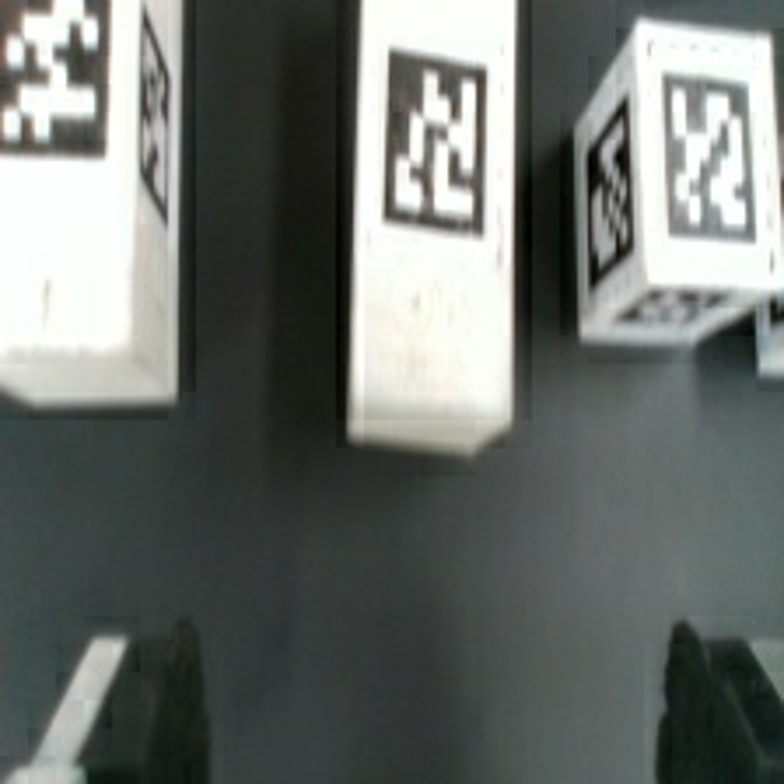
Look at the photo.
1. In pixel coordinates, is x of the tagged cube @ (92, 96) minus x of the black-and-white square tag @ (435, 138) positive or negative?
Negative.
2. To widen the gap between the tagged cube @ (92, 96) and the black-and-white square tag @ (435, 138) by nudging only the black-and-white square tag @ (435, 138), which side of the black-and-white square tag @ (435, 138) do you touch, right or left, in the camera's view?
Left.
